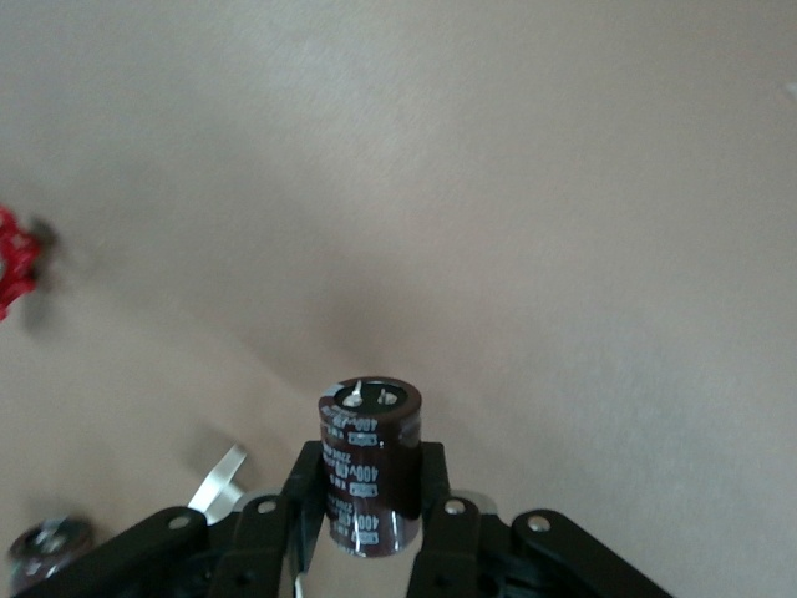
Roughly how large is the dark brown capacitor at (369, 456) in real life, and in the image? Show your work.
Real size ≈ 5.2 cm
Edge pixels: (369, 376), (369, 557)
Size in the image = 557 - 376 = 181 px
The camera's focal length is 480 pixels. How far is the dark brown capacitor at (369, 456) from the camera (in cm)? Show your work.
Depth = focal length * real size / size in the image = 480 * 5.2 / 181 = 13.8 cm
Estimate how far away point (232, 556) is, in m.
0.09
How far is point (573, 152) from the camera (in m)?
0.18
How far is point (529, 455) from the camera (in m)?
0.21
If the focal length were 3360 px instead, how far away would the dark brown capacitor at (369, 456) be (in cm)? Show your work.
Depth = focal length * real size / size in the image = 3360 * 5.2 / 181 = 96.5 cm
